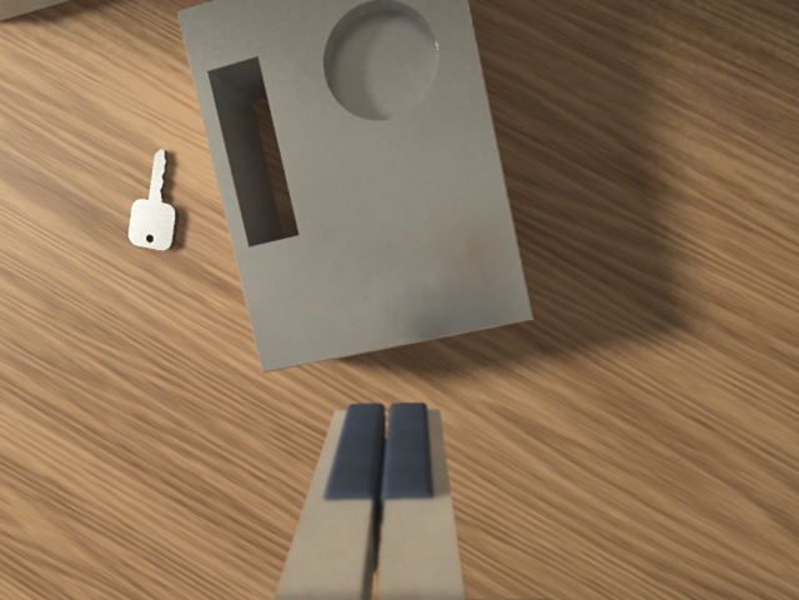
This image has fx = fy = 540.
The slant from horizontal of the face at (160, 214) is 0°.
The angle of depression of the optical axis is 81°.
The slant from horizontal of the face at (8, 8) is 90°.
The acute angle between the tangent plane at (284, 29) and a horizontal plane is 0°.
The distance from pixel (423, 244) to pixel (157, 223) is 13.2 centimeters.
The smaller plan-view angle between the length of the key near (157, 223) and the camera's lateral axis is 79°.
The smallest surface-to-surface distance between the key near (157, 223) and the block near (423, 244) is 3.8 centimeters.
